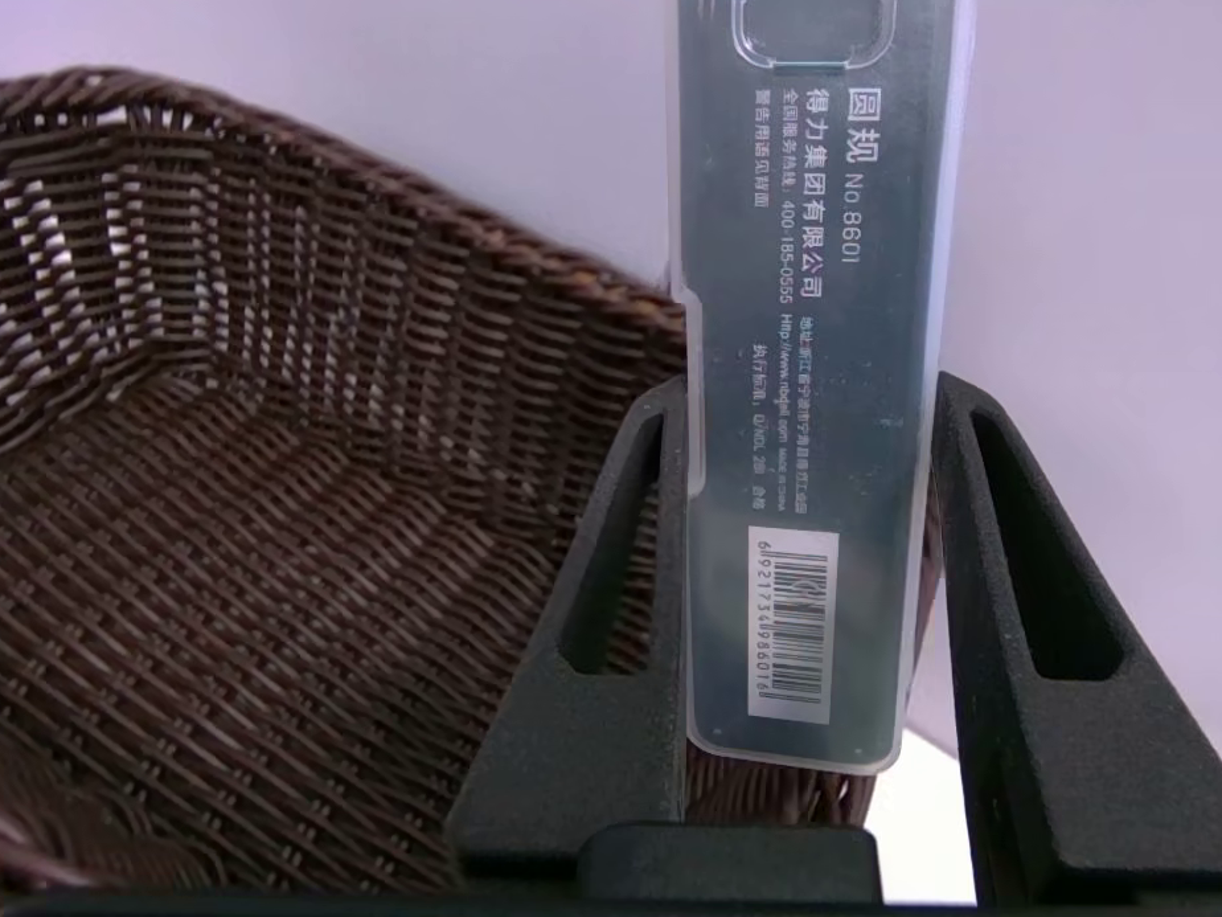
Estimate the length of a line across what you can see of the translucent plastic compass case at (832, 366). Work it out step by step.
Physical size ≈ 2.9 cm
Edge pixels: (690, 365), (936, 368)
Size in pixels = √((936 - 690)² + (368 - 365)²) = 246 px
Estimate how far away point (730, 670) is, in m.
0.12
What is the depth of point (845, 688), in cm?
11.8
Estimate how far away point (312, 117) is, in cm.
29.2
